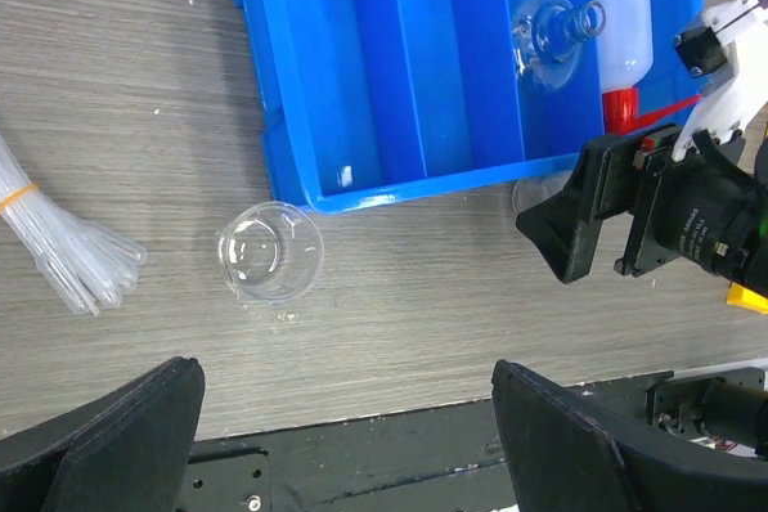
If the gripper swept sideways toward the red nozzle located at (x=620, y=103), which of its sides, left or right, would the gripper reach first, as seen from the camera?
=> Left
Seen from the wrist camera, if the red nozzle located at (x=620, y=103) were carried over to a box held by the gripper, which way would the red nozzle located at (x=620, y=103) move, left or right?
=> Left
